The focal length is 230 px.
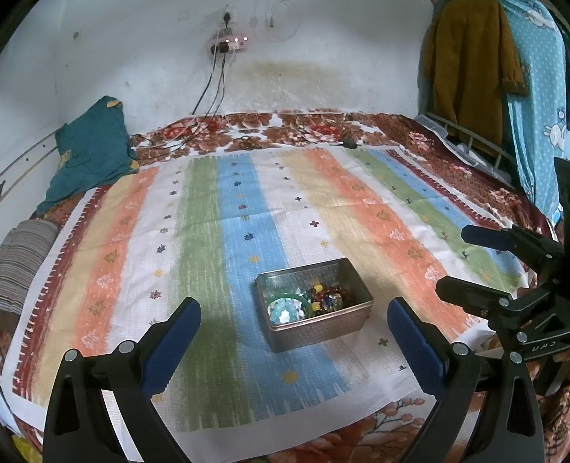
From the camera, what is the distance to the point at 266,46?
82.5 centimetres

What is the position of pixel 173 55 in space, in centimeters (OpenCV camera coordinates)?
(-52.1, -81.0, 73.8)

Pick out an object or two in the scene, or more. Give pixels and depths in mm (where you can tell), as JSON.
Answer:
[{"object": "striped roll", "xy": [19, 266]}, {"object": "teal pillow", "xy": [90, 153]}, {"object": "silver metal tin", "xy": [320, 326], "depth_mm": 271}, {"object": "striped cloth", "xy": [214, 232], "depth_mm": 479}, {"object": "floral bedspread", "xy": [290, 127], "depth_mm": 989}]

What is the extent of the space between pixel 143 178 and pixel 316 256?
63.2 centimetres

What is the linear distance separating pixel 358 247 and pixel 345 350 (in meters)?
0.230

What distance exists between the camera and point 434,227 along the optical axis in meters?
0.519

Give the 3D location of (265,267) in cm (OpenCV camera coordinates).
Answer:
(-3.6, 6.5, 41.4)

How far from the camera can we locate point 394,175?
753 millimetres

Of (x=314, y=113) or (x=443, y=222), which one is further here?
(x=314, y=113)

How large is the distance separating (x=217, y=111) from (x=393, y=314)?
115.4 centimetres

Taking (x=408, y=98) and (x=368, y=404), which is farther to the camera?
(x=408, y=98)

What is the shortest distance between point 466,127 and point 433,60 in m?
0.434

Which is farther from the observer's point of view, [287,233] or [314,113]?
[314,113]

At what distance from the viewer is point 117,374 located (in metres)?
0.049

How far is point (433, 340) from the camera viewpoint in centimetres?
6.7

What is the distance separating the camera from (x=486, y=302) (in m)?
0.090

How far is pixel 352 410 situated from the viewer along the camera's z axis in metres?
0.207

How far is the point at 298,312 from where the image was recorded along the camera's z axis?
1.112ft
